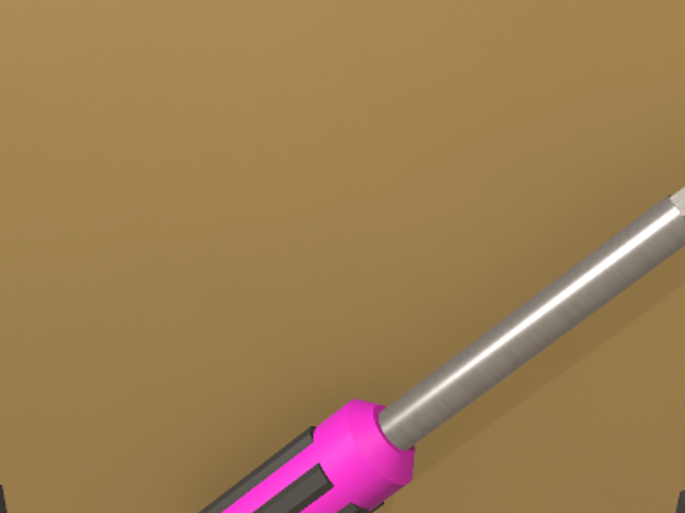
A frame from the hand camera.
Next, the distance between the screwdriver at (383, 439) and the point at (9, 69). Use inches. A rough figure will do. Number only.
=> 3
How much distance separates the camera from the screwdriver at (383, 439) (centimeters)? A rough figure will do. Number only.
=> 18
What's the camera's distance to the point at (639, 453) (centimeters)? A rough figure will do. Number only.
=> 20
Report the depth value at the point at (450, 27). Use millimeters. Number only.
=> 161
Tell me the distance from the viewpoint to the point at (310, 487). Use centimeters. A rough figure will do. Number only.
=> 18
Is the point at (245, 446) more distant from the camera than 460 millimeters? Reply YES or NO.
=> NO
